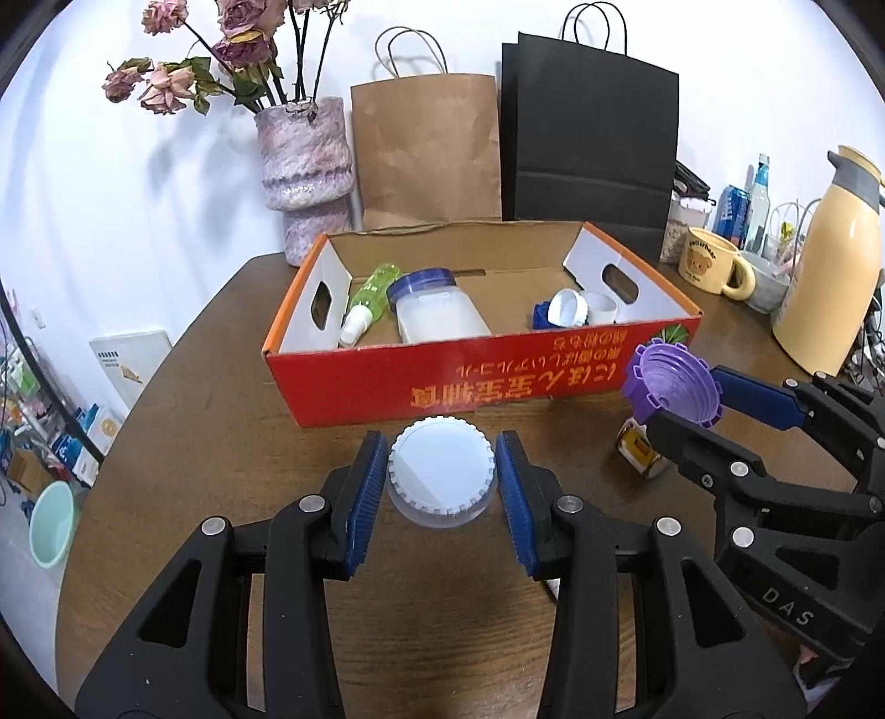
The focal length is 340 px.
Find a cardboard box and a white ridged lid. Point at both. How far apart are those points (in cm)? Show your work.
Cardboard box: pixel (508, 265), depth ≈ 41.1 cm
White ridged lid: pixel (441, 468), depth ≈ 10.7 cm
Gap across the image ≈ 16.8 cm
Depth gap = 41.1 - 10.7 = 30.4 cm
Straight-line distance = sqrt(gap across the image^2 + depth gap^2) = sqrt(16.8^2 + 30.4^2) = 34.7 cm
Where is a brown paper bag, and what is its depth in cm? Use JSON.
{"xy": [425, 133], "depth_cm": 39.0}
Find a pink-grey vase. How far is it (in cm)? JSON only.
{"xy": [308, 181], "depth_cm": 36.6}
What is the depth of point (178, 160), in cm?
40.5
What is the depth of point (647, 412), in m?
0.120
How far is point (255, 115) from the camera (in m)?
0.309
